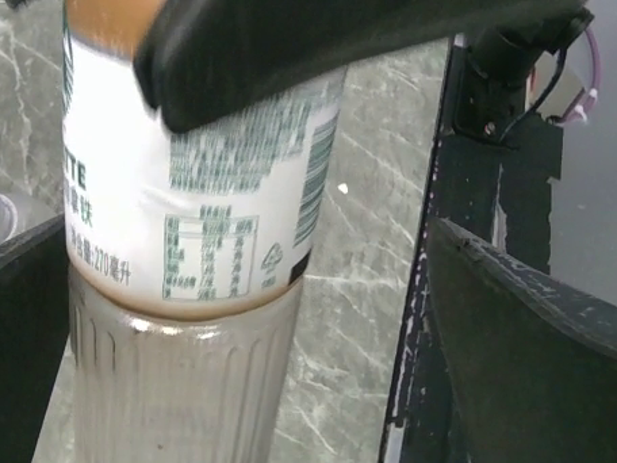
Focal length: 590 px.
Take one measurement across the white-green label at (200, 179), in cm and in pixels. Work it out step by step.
True size ≈ 4.7 cm
Edge pixels: (65, 161), (321, 196)
Size in pixels = √((321 - 65)² + (196 - 161)²) = 258 px
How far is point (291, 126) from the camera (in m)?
0.095
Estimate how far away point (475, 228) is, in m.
0.521
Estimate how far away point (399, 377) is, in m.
0.446
